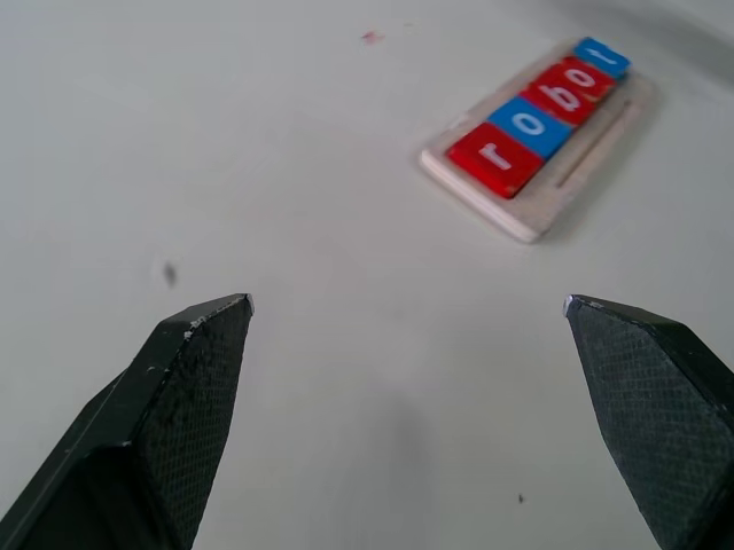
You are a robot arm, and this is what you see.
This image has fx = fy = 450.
Of the pair the surface at (141,371) and the surface at (578,245), the one farther out is the surface at (578,245).
Between the tray @ (522,211) and the surface at (660,399), the nearer to the camera turns out to be the surface at (660,399).
From where the picture was taken, the surface at (540,237) is about 18 cm away.
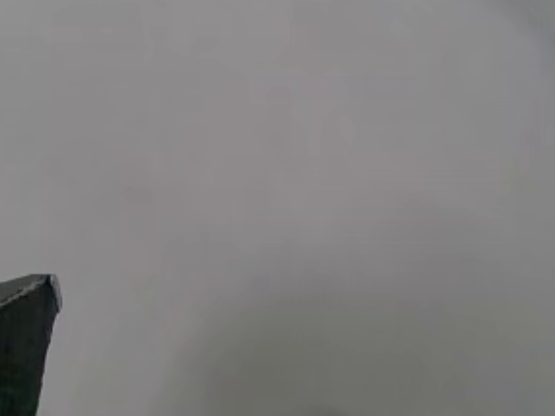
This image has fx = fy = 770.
Of the pair the surface at (324,12) and the surface at (199,216), the one farther out is the surface at (324,12).
Between the surface at (141,78) and the surface at (2,312), the nearer to the camera turns out to be the surface at (2,312).
From where the picture was taken, the surface at (49,65) is about 14 cm away.
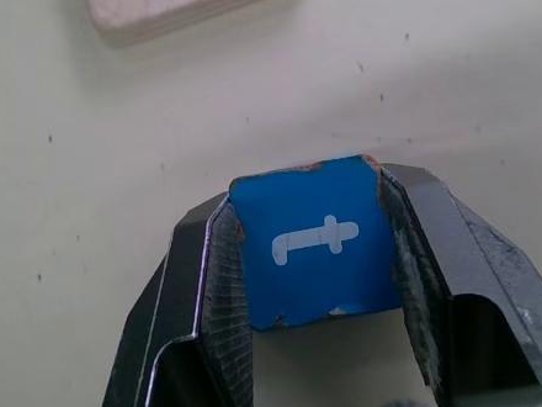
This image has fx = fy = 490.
Of the pair the surface at (457,290) and the surface at (262,157), the one farther out is the surface at (262,157).
Between the surface at (520,281) and the surface at (462,127), the nearer to the camera turns out to be the surface at (520,281).
From where the picture was taken, the surface at (265,190) is about 10 cm away.
